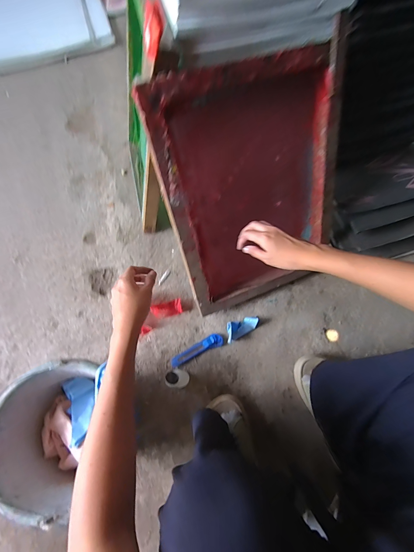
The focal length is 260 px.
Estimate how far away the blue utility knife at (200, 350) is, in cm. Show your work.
Opposite edges: (170, 363), (223, 337)
Real size across the line of sight ≈ 14.3 cm
Apparent size = √((223 - 170)² + (363 - 337)²) = 59 px
Depth = focal length × real size / apparent size = 260 × 14.3 / 59 = 63.0 cm
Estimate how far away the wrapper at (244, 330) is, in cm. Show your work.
Opposite edges: (227, 331), (259, 322)
Real size across the line of sight ≈ 8.3 cm
Apparent size = √((259 - 227)² + (331 - 322)²) = 33 px
Depth = focal length × real size / apparent size = 260 × 8.3 / 33 = 65.4 cm
